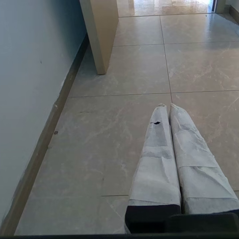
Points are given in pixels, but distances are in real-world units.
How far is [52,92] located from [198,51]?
1.043 meters

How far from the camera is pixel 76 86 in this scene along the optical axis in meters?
1.377

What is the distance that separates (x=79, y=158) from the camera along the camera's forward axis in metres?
0.977

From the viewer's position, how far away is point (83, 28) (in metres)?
1.731

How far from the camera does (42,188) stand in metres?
0.896

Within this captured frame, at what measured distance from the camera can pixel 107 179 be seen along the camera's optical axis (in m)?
0.879

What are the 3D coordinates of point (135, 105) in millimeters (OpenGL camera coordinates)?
(88, 74, -1181)

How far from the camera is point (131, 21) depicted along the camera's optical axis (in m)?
2.045

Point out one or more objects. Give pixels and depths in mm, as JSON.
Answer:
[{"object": "hallway", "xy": [229, 126], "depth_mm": 985}]

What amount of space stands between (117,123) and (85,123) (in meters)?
0.158

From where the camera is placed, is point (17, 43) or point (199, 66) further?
point (199, 66)

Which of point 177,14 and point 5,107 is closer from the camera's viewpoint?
point 5,107

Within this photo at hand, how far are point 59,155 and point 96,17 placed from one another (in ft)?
2.538

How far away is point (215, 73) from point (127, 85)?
0.563 m

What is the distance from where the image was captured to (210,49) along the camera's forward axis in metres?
1.527

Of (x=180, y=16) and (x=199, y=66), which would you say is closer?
(x=199, y=66)

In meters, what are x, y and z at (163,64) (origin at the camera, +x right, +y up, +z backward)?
(0.297, 0.371, -1.447)

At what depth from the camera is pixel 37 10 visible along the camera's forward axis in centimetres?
103.0
